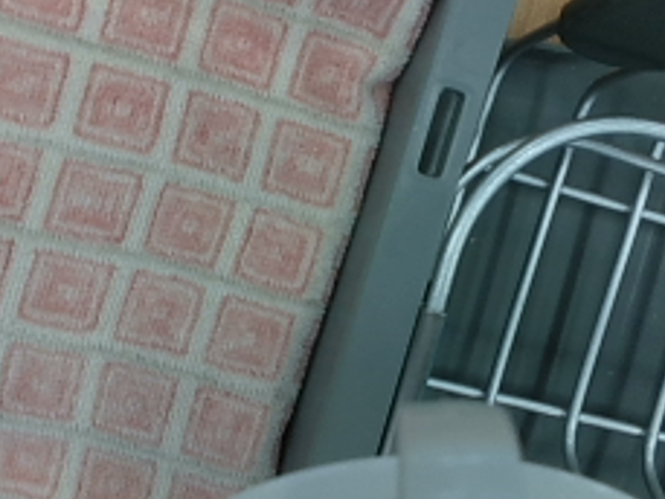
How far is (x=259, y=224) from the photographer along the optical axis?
214mm

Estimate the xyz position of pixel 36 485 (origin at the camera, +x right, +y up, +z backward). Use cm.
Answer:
(-7.2, -5.8, -22.3)

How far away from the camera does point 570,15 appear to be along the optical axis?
225 millimetres

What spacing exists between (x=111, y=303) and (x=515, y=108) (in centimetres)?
15.8

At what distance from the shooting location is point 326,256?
0.214 meters

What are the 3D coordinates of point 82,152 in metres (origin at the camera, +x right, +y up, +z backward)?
(-0.058, 0.023, -0.209)

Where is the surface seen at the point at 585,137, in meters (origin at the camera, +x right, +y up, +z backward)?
(0.066, 0.029, -0.228)

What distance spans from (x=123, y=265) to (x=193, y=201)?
0.073 ft

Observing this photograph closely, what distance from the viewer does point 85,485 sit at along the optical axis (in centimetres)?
22.4

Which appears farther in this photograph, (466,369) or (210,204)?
(466,369)

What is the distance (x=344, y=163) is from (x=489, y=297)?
0.114m

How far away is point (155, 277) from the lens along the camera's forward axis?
0.707 feet

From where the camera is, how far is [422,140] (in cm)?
20.3

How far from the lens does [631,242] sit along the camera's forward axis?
30.7cm

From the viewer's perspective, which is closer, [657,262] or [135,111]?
[135,111]

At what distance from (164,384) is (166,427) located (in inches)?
0.43

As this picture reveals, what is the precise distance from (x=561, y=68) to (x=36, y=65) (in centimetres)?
17.9

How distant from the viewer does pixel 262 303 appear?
214 mm

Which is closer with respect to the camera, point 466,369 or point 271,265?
point 271,265

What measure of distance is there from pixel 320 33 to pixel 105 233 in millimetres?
69

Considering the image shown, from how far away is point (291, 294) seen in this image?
214 millimetres
